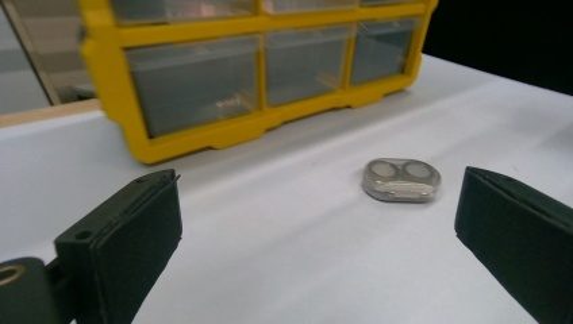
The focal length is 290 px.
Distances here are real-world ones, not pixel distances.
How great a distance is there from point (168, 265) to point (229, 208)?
6.2 centimetres

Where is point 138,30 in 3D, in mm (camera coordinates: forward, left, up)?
(212, 108, 96)

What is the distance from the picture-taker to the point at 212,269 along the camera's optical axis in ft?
0.618

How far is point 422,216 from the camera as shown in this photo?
231mm

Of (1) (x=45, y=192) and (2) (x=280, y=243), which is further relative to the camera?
(1) (x=45, y=192)

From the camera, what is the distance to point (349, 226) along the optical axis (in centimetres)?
22.1

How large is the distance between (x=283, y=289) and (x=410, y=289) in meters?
0.079

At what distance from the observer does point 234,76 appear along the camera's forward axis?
0.282m

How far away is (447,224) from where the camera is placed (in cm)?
22.4

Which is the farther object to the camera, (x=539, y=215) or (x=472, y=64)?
(x=472, y=64)

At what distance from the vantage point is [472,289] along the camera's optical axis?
0.181 m

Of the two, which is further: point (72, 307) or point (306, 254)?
point (306, 254)

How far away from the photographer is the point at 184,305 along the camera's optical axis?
0.553ft

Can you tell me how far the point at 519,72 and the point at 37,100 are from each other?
69.63 inches

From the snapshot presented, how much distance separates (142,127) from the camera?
9.63 inches

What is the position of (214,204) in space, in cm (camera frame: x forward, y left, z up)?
(23.6, 5.8, -3.4)

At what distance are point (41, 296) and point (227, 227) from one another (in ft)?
0.560

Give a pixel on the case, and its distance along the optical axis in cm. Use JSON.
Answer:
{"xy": [402, 181], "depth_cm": 24.1}
